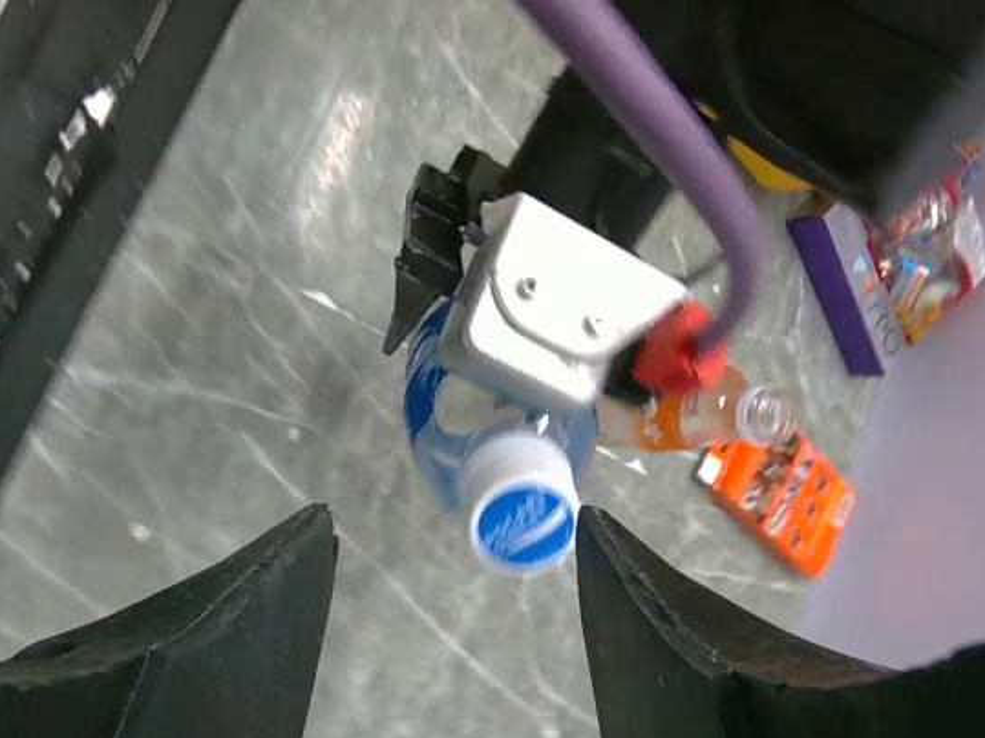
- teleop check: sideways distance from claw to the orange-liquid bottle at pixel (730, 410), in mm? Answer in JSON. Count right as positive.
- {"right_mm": 133}
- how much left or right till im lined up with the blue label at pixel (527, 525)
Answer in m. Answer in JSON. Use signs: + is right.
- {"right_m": 0.017}
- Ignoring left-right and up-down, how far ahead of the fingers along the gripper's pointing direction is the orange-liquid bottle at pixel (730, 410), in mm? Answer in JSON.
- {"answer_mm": 165}
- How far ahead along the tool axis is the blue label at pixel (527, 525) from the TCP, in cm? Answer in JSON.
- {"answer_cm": 1.6}
